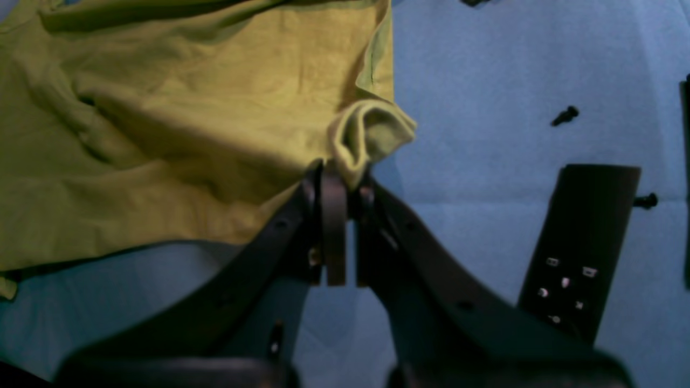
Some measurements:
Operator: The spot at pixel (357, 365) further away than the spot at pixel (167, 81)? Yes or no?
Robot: No
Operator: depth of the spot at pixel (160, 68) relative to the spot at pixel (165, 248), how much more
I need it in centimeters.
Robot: My estimate is 3.6 centimetres.
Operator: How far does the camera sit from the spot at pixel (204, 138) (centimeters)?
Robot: Looks like 20.3 centimetres.
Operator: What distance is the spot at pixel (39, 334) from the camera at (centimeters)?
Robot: It's about 23.5 centimetres away.
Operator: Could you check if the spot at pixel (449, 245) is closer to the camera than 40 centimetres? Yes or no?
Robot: Yes
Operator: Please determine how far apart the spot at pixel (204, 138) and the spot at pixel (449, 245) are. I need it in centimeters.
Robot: Around 18.7 centimetres.
